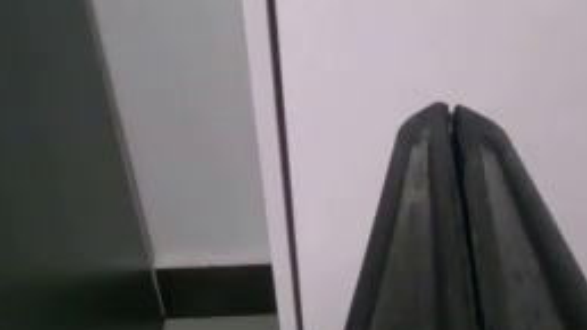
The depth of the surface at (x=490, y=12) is 306 mm.
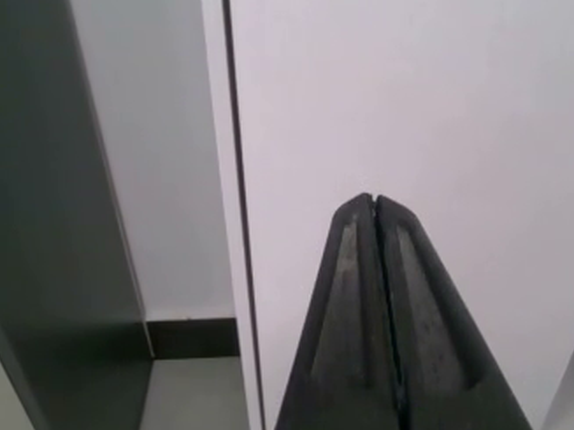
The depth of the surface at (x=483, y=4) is 276 mm.
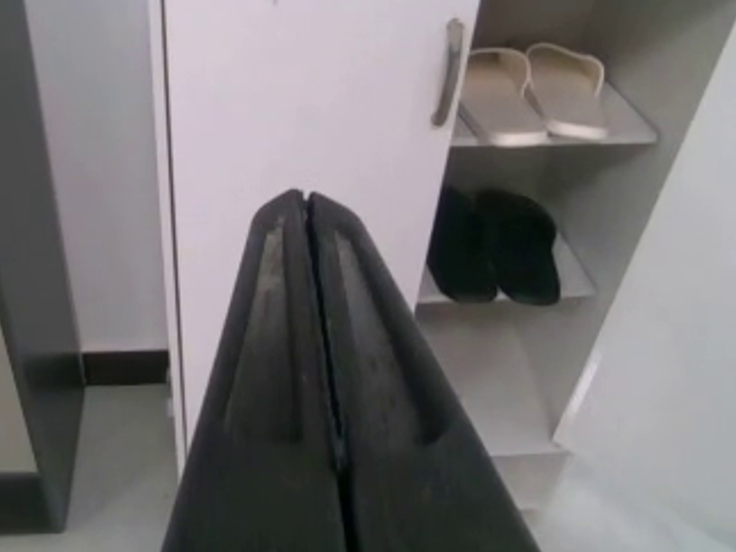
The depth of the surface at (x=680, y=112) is 754 mm.
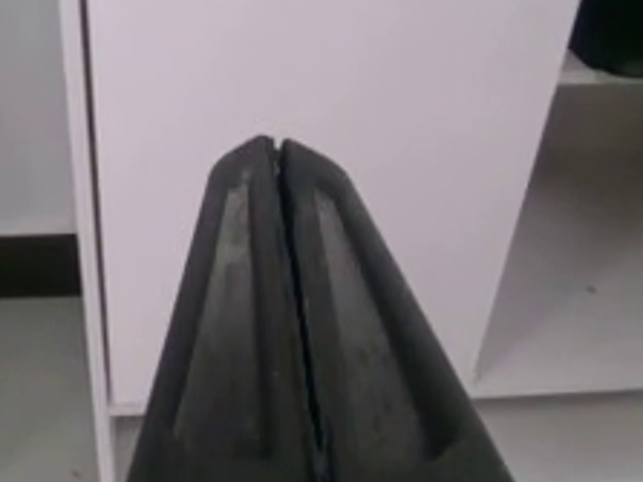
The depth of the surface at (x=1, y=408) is 797 mm.
